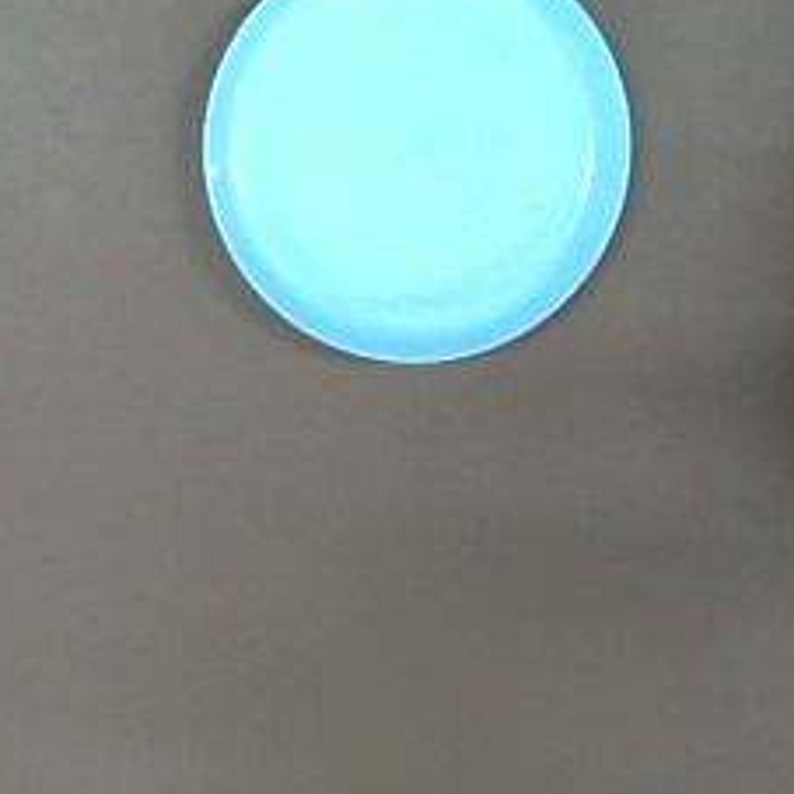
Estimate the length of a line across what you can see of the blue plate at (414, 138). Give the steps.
True size ≈ 18.5 cm
Opposite edges: (204, 146), (627, 146)
Size in pixels = 627 - 204 = 423 px
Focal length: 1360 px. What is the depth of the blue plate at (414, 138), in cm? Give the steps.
Depth = focal length · true size / size in pixels = 1360 · 18.5 / 423 = 59.5 cm
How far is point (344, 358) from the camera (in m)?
0.619
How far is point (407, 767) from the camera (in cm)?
64.5
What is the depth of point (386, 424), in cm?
62.3
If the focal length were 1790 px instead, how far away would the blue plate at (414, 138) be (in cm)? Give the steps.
Depth = focal length · true size / size in pixels = 1790 · 18.5 / 423 = 78.3 cm
